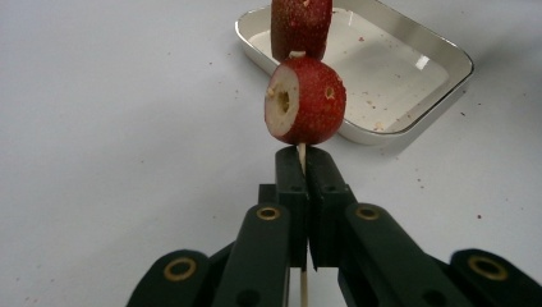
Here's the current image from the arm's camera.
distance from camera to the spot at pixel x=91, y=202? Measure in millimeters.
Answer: 132mm
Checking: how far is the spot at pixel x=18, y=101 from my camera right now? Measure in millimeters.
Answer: 162mm
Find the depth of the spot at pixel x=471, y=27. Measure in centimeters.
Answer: 29.7cm
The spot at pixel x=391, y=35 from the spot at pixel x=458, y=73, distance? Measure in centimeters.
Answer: 6.9cm
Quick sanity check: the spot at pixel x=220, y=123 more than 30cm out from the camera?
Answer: no
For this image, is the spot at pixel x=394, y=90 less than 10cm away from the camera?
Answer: no
